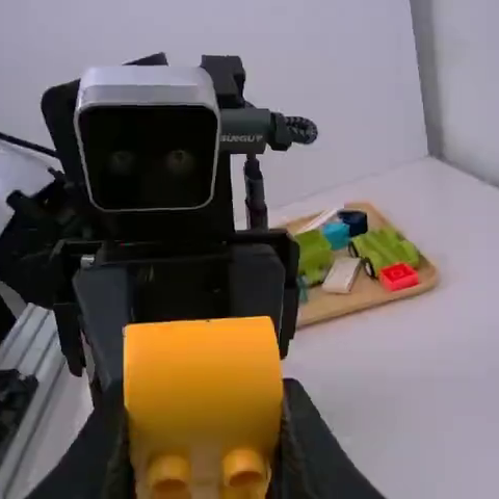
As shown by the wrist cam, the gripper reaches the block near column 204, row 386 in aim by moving up.
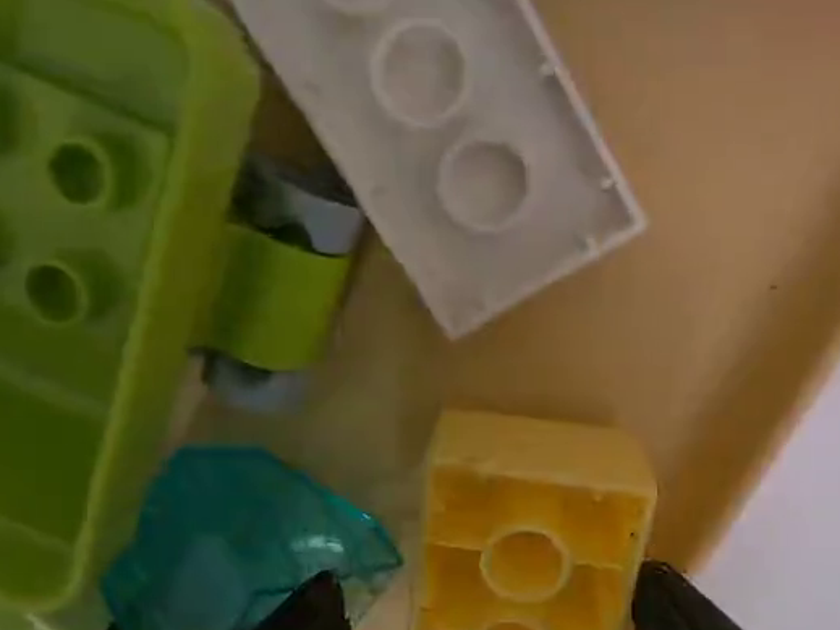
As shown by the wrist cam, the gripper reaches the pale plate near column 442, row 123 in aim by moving up.
